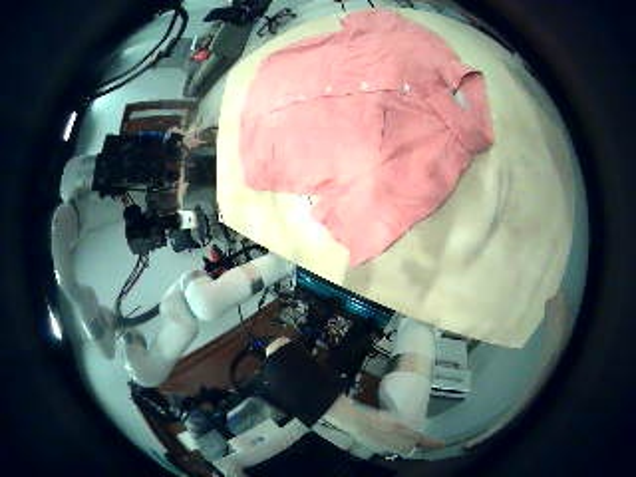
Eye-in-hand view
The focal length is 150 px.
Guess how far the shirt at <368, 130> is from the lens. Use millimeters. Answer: 222 mm.
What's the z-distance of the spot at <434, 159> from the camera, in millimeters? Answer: 172 mm.
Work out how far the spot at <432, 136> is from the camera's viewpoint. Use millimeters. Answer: 165 mm.
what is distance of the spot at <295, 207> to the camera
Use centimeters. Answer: 37.1 cm.
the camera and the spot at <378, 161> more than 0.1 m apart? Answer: Yes.
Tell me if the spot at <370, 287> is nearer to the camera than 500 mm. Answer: Yes.
